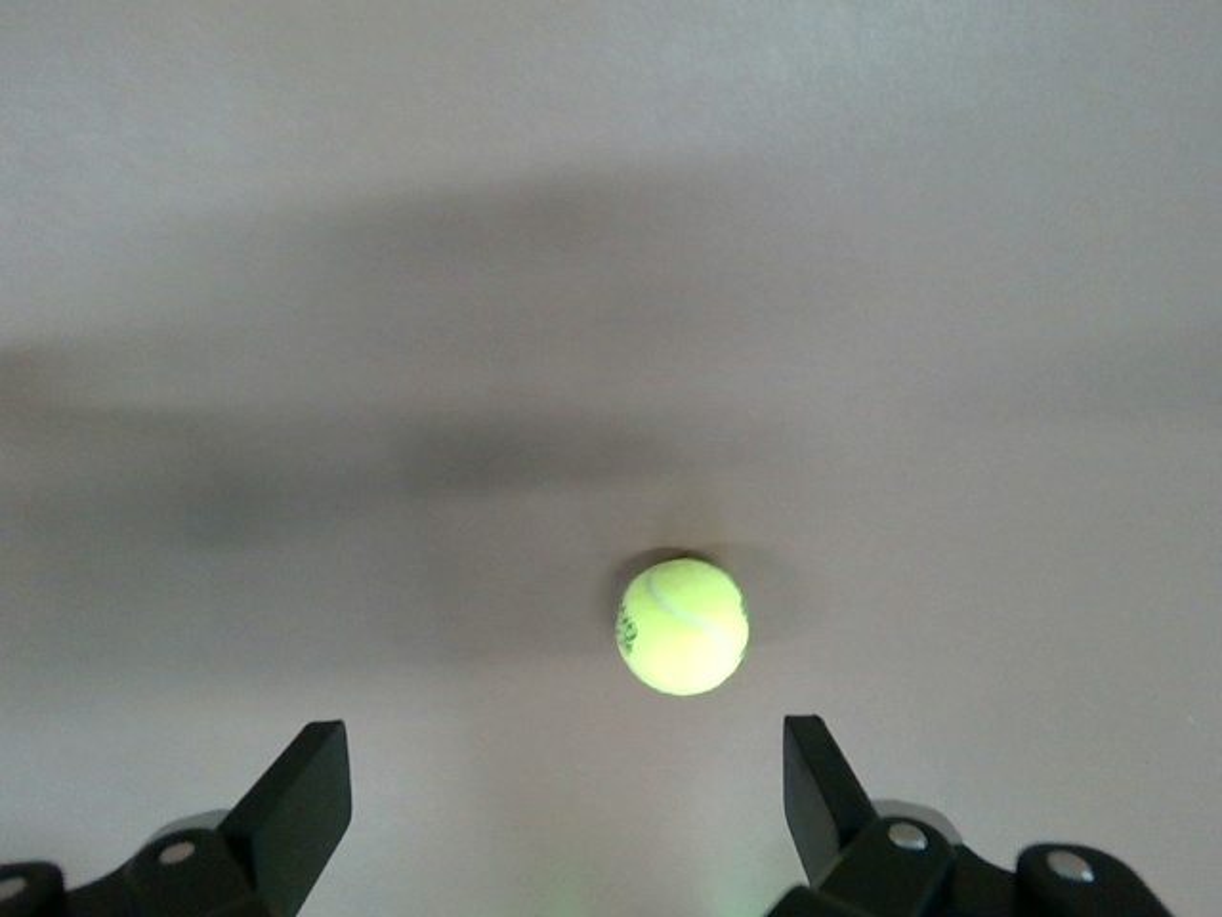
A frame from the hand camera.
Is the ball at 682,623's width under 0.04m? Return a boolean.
False
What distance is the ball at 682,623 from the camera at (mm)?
350mm.
